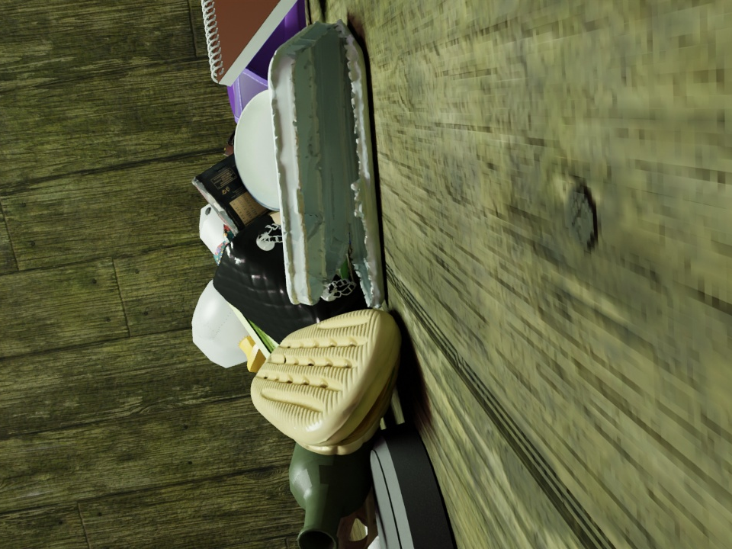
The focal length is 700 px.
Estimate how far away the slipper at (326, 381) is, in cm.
56.1
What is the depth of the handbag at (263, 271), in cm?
71.2
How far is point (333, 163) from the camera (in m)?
0.483
